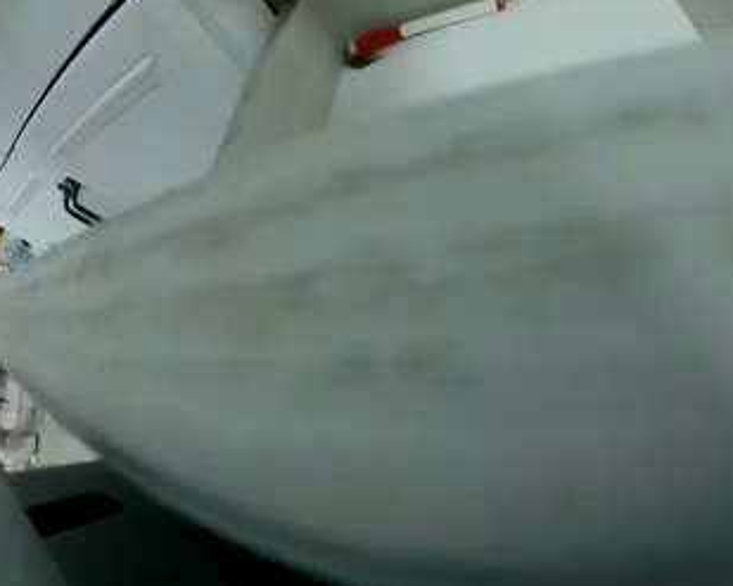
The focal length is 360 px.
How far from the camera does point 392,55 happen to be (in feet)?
0.678

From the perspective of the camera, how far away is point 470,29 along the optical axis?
176 mm

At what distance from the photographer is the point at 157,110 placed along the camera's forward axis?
0.229 m

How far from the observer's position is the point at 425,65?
0.185 meters

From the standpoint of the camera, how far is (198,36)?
0.172m

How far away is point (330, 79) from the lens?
0.225 meters

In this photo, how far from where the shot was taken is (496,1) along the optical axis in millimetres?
166

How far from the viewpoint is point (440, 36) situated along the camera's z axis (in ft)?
0.620
